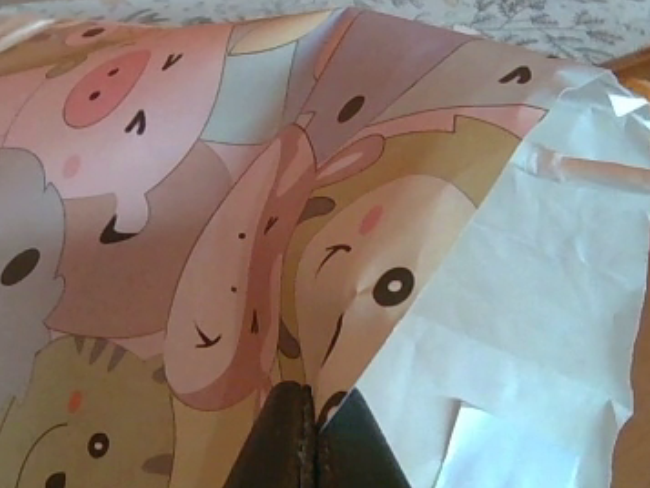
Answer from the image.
- Please tell me the depth of the spot at (181, 141) as seen from the camera. Reply in plain English.
- The depth is 7.5 inches.
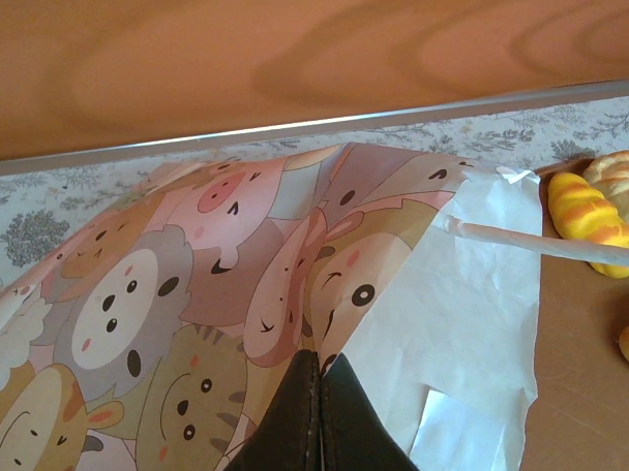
- Please tell me the depth of the spot at (278, 24) as seen from the camera. Reply in plain English.
- The depth is 16.1 inches.
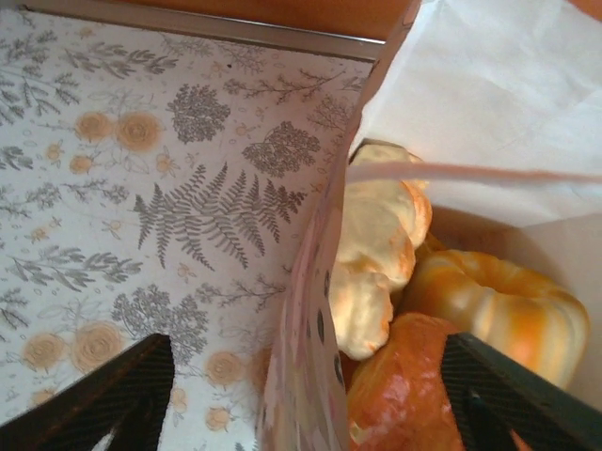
- Please tell me the depth of the spot at (527, 58) as seen from the camera. Reply in plain English.
- The depth is 4.2 inches.
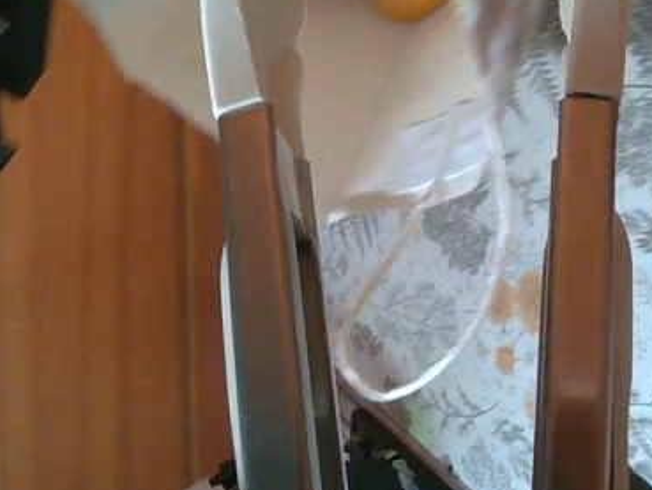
- Please tell me the depth of the spot at (322, 117) as seen from the camera. Reply in plain English.
- The depth is 13.9 inches.
